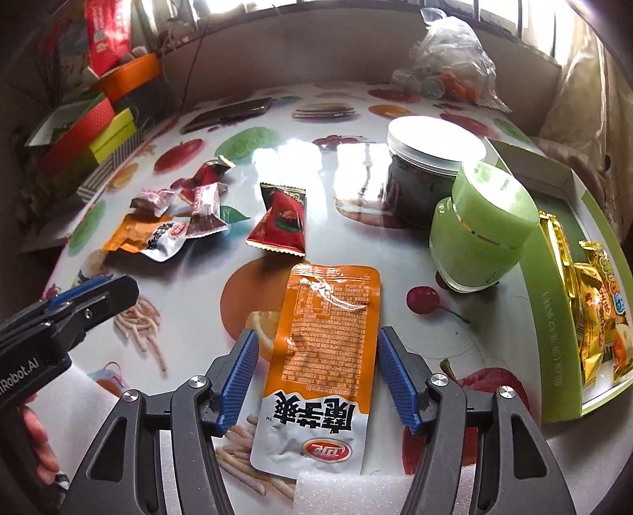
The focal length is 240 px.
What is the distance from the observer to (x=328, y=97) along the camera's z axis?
349 millimetres

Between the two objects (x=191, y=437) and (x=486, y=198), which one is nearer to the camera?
(x=191, y=437)

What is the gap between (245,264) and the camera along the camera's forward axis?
16.0 centimetres

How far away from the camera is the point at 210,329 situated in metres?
0.136

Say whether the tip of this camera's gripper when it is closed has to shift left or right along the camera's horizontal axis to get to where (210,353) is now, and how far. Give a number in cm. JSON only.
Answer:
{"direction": "left", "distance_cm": 6.3}

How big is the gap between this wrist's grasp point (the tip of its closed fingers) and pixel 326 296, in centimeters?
2.3

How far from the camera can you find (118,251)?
0.620 ft

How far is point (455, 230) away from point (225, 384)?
0.405ft

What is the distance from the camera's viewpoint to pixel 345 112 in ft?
0.970

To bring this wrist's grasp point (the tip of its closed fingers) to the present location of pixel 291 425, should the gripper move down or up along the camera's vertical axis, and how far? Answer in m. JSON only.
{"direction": "down", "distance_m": 0.039}

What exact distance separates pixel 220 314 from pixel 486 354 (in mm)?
161

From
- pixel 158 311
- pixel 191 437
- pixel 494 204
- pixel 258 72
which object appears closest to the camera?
pixel 191 437

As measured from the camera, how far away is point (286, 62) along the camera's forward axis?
16.36 inches

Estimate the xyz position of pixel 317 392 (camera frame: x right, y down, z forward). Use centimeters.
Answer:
(0.1, 5.9, 10.8)

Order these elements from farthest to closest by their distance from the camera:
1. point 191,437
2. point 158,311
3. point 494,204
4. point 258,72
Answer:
1. point 258,72
2. point 158,311
3. point 494,204
4. point 191,437

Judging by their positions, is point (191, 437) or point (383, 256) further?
point (383, 256)

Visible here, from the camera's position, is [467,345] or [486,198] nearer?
[486,198]

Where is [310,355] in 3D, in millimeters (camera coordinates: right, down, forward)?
(-3, 43, 119)

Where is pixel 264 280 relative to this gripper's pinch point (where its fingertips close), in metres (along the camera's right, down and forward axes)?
(-0.033, -0.030, 0.022)

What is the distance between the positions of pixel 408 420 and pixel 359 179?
0.184m

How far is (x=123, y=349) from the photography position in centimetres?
13.2

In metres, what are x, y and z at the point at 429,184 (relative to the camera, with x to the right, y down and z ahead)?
(0.070, -0.052, 0.131)

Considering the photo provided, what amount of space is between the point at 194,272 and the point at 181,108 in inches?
23.31

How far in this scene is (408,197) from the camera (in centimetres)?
15.2

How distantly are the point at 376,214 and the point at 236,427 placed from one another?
166mm

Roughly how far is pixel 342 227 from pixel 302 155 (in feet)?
0.368

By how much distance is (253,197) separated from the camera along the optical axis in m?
0.201
